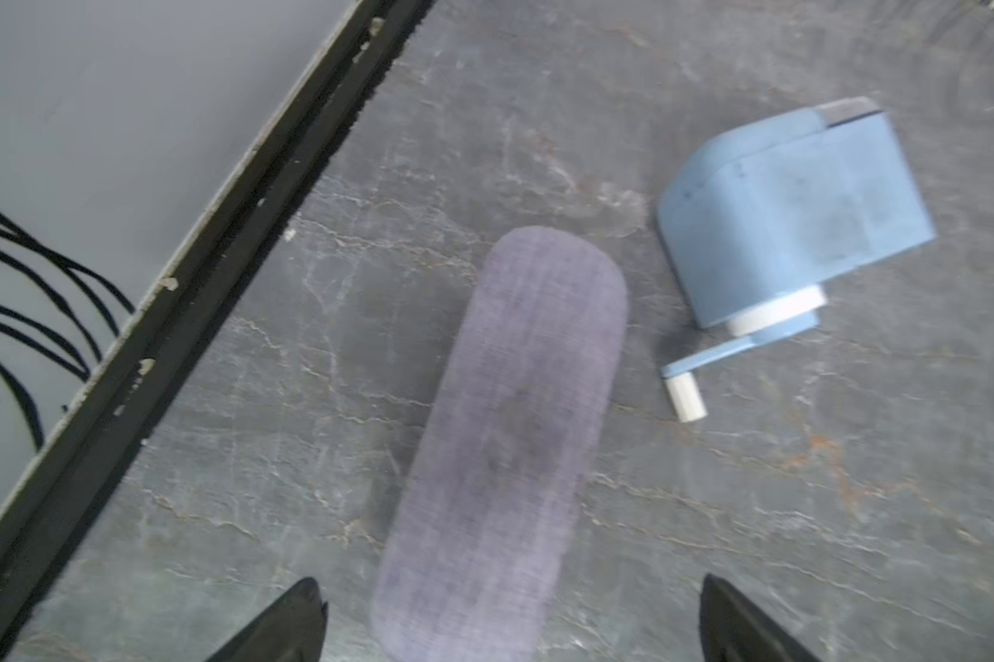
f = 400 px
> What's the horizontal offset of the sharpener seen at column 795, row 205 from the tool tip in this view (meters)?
right 0.103 m
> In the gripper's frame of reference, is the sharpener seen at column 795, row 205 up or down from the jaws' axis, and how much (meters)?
up 0.070 m
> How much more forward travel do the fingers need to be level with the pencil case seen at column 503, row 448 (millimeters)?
about 50 mm
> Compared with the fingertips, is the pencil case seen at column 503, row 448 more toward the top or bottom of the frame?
top
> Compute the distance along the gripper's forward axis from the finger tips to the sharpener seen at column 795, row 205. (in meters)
about 0.093 m
